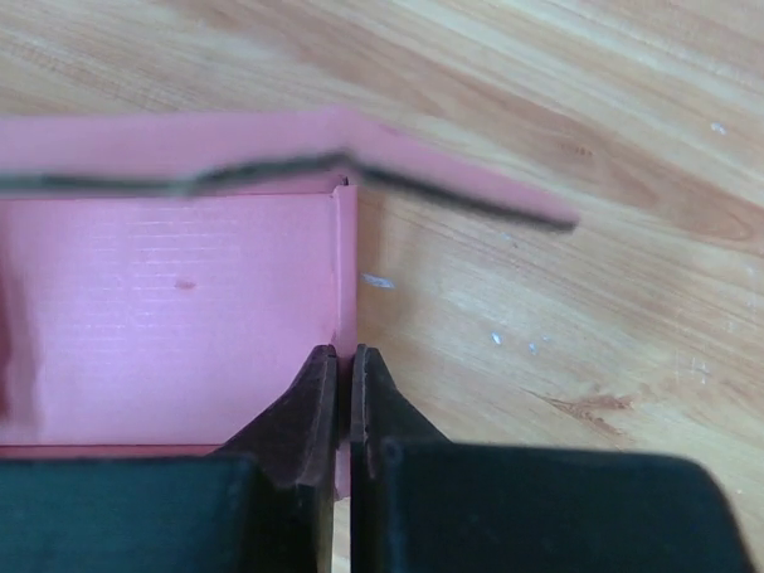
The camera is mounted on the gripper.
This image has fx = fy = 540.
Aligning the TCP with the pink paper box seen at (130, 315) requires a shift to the left.
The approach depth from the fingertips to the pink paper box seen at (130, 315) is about 16mm.
